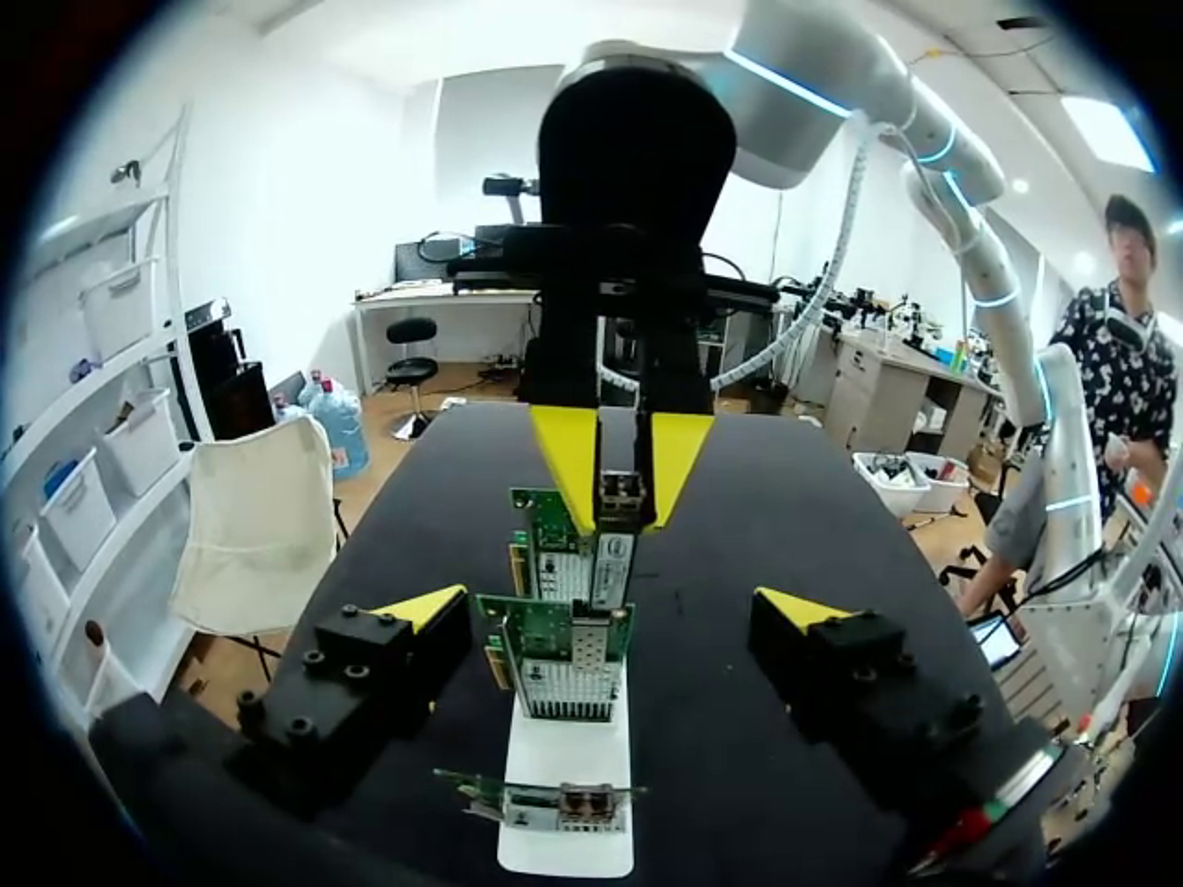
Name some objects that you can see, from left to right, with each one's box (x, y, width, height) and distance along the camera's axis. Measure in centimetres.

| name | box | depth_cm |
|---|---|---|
| blue water jug | [309, 379, 61, 101] | 153.8 |
| white desk | [353, 283, 183, 111] | 222.5 |
| black stool | [386, 318, 52, 122] | 187.0 |
| white storage bin | [852, 453, 78, 64] | 150.4 |

